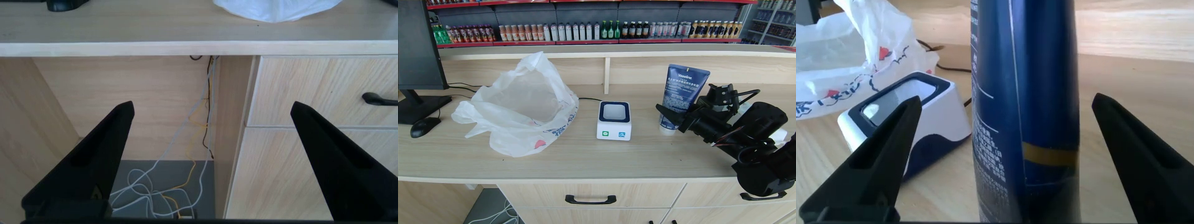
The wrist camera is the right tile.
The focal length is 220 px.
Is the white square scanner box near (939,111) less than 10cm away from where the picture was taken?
nope
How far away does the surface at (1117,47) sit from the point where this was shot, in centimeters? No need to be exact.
roughly 36cm
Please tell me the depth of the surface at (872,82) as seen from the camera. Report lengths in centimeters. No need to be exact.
roughly 30cm
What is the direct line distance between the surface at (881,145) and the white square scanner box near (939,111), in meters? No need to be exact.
roughly 0.12m
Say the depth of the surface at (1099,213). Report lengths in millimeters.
roughly 154mm
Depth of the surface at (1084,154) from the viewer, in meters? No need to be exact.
roughly 0.20m
